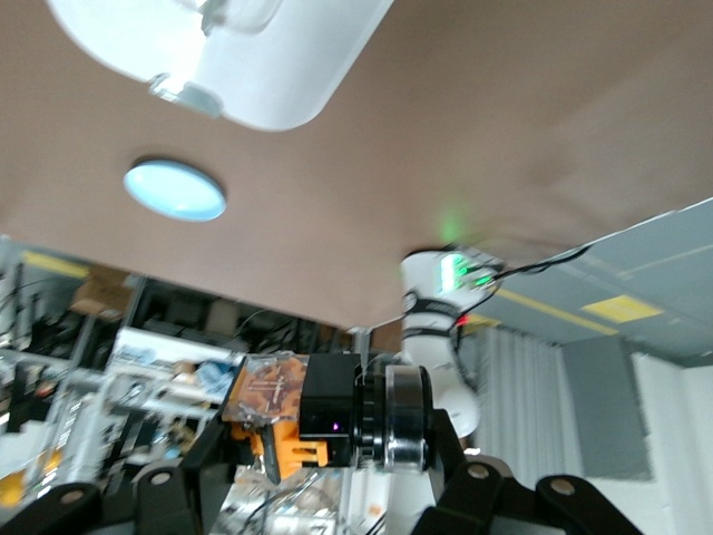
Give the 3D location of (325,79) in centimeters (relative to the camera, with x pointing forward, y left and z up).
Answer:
(38.5, 3.0, 17.0)

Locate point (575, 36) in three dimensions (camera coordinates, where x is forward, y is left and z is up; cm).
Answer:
(48.2, -24.5, 26.3)

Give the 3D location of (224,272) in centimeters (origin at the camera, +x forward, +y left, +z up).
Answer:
(124.2, 38.8, -0.9)

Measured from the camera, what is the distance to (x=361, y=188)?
79.6cm

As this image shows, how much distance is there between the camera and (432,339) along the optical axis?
899 millimetres

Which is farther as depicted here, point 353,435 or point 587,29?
point 587,29

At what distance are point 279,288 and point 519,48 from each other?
0.968m

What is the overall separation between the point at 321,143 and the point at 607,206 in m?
0.517

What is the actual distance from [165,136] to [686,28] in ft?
2.373

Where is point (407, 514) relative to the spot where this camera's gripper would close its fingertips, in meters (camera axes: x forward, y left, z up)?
(0.648, -0.102, -0.405)

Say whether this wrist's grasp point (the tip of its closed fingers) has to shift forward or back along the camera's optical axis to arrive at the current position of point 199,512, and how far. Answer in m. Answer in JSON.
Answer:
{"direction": "back", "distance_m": 0.049}

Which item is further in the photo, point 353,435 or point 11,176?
point 11,176

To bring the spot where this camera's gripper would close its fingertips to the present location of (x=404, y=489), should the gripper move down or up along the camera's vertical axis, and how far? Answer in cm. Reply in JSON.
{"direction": "down", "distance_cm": 37.1}

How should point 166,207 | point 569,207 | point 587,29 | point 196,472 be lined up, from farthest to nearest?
point 166,207
point 569,207
point 587,29
point 196,472

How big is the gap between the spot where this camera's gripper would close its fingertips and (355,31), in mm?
303

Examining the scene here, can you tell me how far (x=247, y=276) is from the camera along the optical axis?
1.250m

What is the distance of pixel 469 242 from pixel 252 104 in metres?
0.625

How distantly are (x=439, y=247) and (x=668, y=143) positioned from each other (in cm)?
46.4

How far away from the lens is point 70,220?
3.407 feet

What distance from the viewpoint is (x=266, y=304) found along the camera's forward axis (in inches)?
57.78

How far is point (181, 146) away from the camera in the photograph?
0.736 m

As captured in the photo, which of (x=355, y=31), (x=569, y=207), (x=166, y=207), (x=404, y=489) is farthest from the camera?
(x=166, y=207)

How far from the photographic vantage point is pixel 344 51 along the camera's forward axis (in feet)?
1.171

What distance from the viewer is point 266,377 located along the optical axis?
0.147 meters

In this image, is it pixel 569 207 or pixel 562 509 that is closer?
pixel 562 509

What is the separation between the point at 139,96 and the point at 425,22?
0.431 meters

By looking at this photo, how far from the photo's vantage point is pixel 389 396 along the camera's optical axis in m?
0.141
